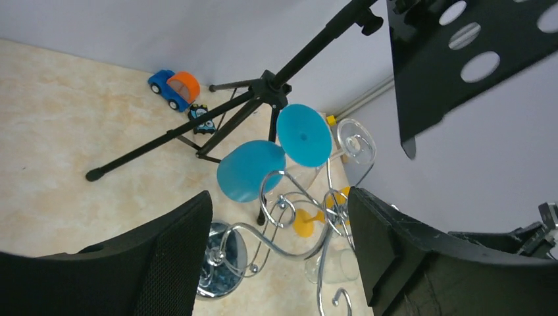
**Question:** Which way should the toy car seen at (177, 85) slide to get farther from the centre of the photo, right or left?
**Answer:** Left.

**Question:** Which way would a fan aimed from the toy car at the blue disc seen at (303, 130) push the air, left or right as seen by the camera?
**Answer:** Right.

